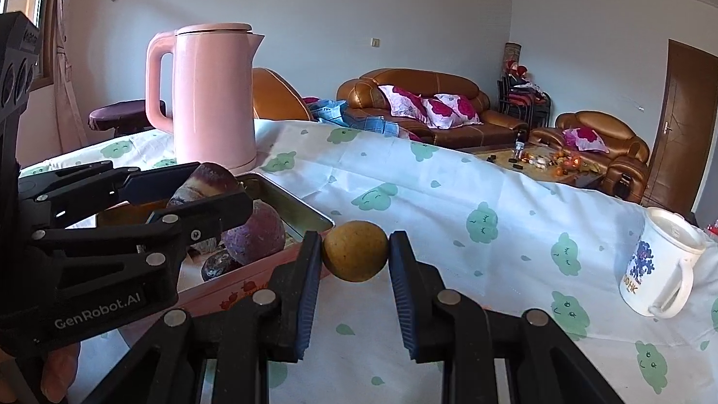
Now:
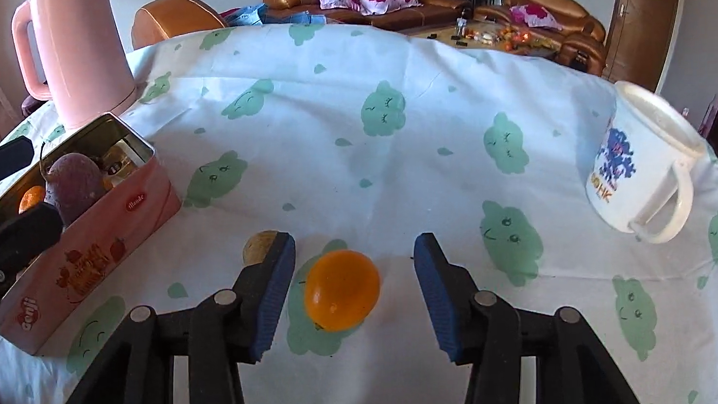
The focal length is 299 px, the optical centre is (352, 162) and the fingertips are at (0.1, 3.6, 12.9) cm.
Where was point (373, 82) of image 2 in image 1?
[476, 201]
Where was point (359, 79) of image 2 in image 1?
[465, 198]
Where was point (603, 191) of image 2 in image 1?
[631, 286]
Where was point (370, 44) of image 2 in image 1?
[475, 171]
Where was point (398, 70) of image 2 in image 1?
[494, 194]
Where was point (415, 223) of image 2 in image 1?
[511, 301]
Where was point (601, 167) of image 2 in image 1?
[631, 270]
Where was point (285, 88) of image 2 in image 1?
[407, 194]
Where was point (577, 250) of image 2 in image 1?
[612, 323]
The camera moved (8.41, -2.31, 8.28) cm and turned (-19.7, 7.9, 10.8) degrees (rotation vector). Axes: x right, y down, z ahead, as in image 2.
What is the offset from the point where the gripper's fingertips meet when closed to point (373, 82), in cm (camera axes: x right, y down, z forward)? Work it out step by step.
In image 1: (476, 201)
Lens distortion: too large to triangulate
Depth by eye ~ 29.7 cm
Right of the camera ~ 2.1 cm
Down from the camera ~ -8.2 cm
Offset = (right, down, depth) - fingertips = (2.1, -8.2, 29.7) - (0.1, 3.6, 12.9) = (2.0, -11.8, 16.8) cm
Would the fingertips close on that exact spot? no
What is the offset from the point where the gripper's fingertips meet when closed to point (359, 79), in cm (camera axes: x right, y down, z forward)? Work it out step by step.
In image 1: (465, 198)
Lens distortion: too large to triangulate
Depth by eye ~ 30.1 cm
Right of the camera ~ 0.6 cm
Down from the camera ~ -8.6 cm
Offset = (right, down, depth) - fingertips = (0.6, -8.6, 30.1) - (0.1, 3.6, 12.9) = (0.5, -12.2, 17.2) cm
Would the fingertips close on that exact spot? no
